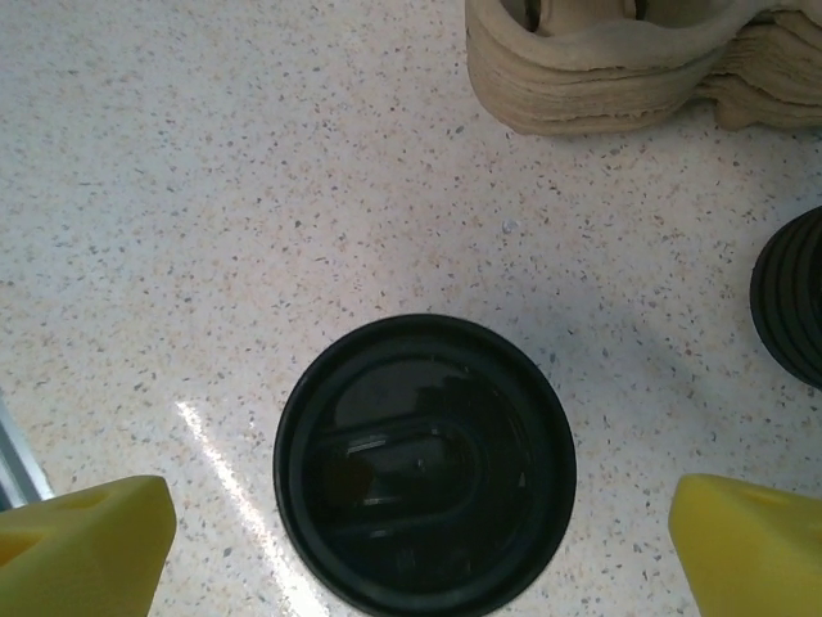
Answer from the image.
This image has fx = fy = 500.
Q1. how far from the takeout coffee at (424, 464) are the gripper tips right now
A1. 43 millimetres

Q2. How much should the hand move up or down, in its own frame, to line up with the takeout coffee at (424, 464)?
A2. down by 24 millimetres

